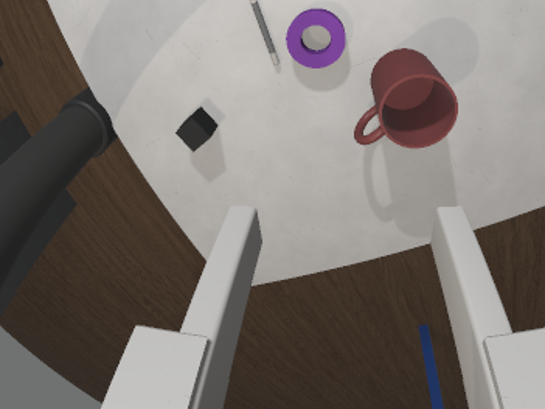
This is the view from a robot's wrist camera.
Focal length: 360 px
nearer the camera? the pen seen at [255, 3] or the spot at pixel [90, 304]
the pen seen at [255, 3]

What's the range from the camera to the spot at pixel [474, 324]?
approximately 7.8 cm

Would you say the spot at pixel [255, 279] or the cube seen at [197, 129] is farther from the camera?
the spot at pixel [255, 279]

Who's farther from the camera here, the spot at pixel [302, 48] or the spot at pixel [135, 98]?
the spot at pixel [135, 98]

How much distance separates the camera from the mug seen at [410, 103]?
approximately 38.5 cm

Can you tell me which is farther away, the spot at pixel [56, 209] or the spot at pixel [81, 27]?
the spot at pixel [56, 209]

Now find how far the spot at pixel [135, 98] is from the pen seen at [255, 3].
approximately 20.2 cm

